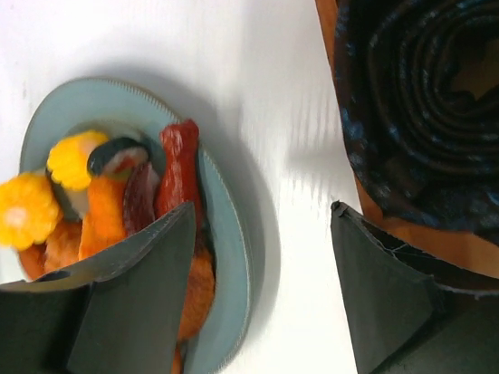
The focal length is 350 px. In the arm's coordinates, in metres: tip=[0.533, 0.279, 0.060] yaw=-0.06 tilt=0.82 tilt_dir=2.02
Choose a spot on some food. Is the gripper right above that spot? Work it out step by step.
Food: pixel (20, 213)
Going straight down, the gripper lands at: (301, 184)
Gap right in the image: about -0.174 m
Gap up in the image: about -0.027 m
Image right, in the arm's axes = (cos(yaw), sin(yaw)) = (cos(-0.06), sin(-0.06)) = (0.998, -0.060)
Image up, in the arm's axes = (-sin(yaw), cos(yaw)) = (0.060, 0.998)
Move = gap right * image right + gap up * image up = -0.174 * (0.998, -0.060) + (-0.027) * (0.060, 0.998) = (-0.175, -0.017) m
Goal = tip + move = (0.533, 0.279) + (-0.175, -0.017) = (0.358, 0.262) m
Distance to move = sqrt((-0.175)^2 + (-0.017)^2) = 0.176 m
Lined up (within 0.02 m)? 0.176 >= 0.02, so no
